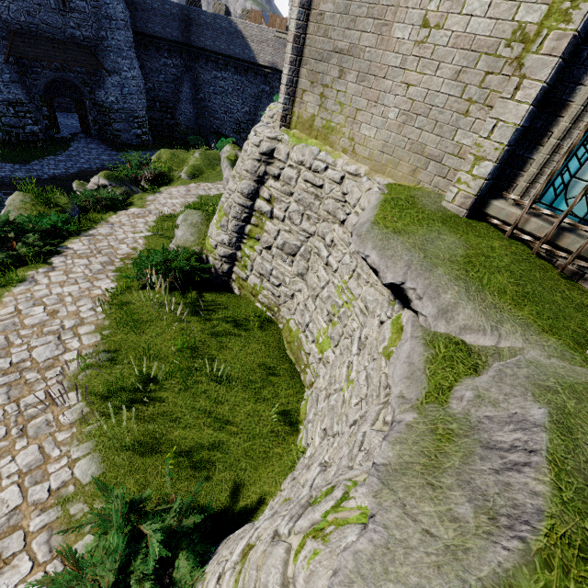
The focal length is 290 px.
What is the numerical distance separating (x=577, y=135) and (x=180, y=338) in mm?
7559

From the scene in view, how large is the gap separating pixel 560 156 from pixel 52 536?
8.80m

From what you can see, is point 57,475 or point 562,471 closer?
point 562,471

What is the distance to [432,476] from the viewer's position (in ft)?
6.54

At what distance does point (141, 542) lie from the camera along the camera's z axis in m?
3.93

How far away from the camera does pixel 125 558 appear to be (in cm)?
351

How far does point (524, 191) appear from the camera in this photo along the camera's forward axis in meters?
4.39

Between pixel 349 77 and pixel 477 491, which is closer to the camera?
pixel 477 491

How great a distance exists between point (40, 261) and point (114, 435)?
6202 mm

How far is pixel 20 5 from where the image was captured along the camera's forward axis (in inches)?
759

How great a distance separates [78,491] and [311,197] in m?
6.81

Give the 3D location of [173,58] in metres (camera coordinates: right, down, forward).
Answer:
(-11.33, -22.09, 27.56)

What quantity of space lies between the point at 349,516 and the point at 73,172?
25.4 metres

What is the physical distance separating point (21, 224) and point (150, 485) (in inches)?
394

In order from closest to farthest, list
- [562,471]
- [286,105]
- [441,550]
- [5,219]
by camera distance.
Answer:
[441,550] → [562,471] → [286,105] → [5,219]

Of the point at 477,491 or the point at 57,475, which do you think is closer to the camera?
the point at 477,491

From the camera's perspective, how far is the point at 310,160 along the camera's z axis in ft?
21.7

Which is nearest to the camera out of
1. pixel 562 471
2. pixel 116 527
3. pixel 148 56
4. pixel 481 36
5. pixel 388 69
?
pixel 562 471

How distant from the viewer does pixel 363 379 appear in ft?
13.6

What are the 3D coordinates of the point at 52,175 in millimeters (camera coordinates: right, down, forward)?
(-15432, -7554, 18812)

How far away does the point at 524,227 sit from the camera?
4449mm

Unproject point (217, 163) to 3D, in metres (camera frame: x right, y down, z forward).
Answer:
(-5.03, -8.52, 19.27)

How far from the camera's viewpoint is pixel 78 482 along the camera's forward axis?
15.1 ft
